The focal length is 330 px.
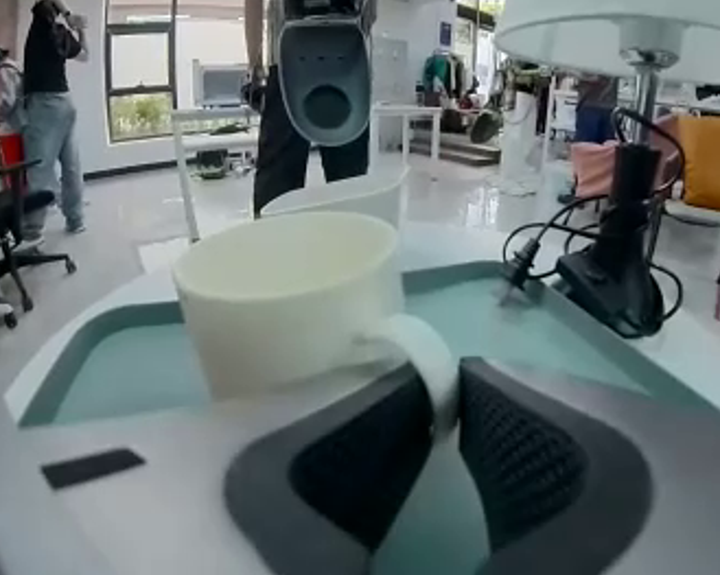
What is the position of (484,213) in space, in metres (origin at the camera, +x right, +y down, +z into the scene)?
(0.980, -0.567, 2.420)

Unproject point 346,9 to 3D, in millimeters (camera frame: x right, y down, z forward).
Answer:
(-108, -1031, 976)

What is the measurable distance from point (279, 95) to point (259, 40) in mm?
325

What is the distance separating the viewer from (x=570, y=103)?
8.340ft

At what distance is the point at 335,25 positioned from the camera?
3.107ft

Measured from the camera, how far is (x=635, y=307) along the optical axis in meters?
0.188

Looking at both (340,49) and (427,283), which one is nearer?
(427,283)

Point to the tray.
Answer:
(101, 372)

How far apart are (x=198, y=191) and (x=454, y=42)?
4.611 m

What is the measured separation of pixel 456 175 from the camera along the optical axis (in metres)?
3.447

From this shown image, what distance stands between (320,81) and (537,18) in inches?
45.06

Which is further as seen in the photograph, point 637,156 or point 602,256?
point 602,256

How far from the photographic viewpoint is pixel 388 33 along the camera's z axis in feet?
13.665

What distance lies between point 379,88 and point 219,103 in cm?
359.5

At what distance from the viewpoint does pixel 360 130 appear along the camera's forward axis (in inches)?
41.89

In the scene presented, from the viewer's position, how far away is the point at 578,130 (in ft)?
6.544

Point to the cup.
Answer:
(292,296)

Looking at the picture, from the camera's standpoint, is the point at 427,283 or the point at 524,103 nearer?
the point at 427,283

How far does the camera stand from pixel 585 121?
1918 mm
